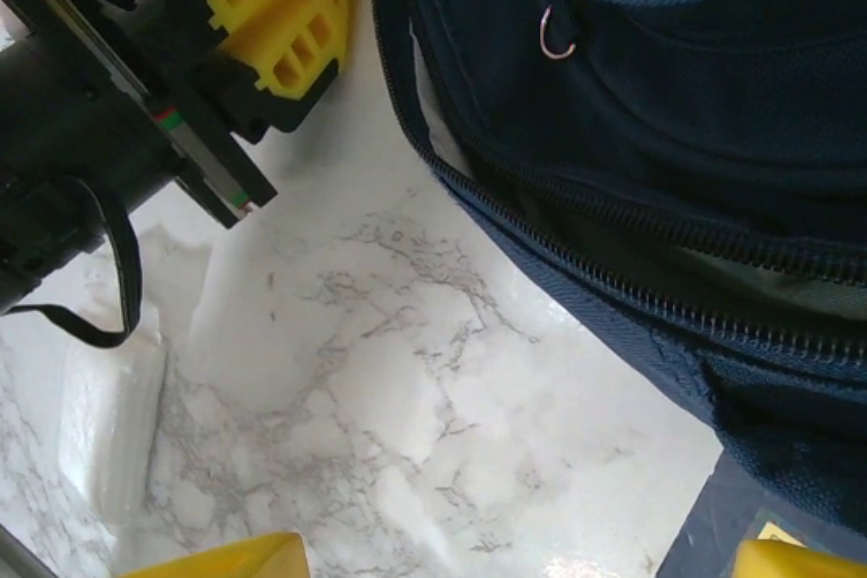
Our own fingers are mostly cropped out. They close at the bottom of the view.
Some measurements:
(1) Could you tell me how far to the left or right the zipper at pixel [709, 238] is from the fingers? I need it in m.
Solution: 0.029 metres right
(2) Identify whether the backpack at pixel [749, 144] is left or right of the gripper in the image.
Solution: right
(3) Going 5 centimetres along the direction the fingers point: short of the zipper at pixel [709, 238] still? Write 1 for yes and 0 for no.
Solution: 0
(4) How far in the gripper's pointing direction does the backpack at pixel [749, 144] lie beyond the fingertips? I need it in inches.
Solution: 1.8 inches
